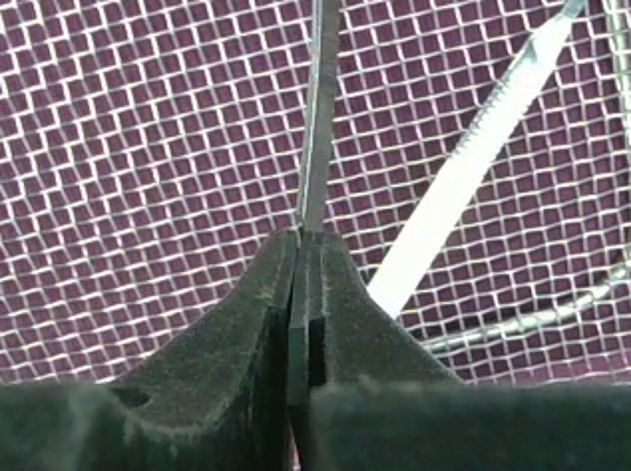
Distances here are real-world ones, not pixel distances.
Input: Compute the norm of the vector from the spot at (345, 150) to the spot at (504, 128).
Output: Approximately 40 millimetres.
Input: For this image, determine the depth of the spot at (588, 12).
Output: 181 millimetres, roughly.
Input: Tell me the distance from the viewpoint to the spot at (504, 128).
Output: I'd say 189 millimetres.
